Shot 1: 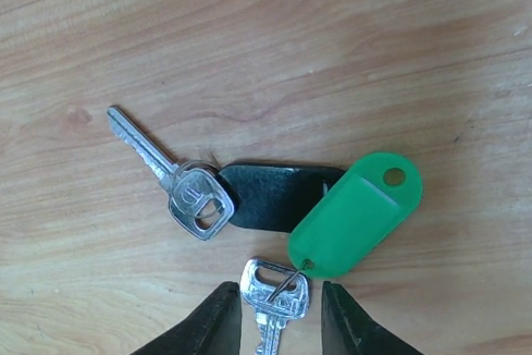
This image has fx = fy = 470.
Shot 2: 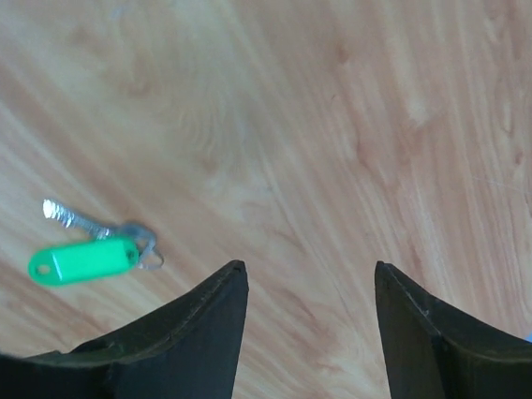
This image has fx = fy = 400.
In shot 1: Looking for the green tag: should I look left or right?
Right
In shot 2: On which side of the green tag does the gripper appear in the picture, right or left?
Right
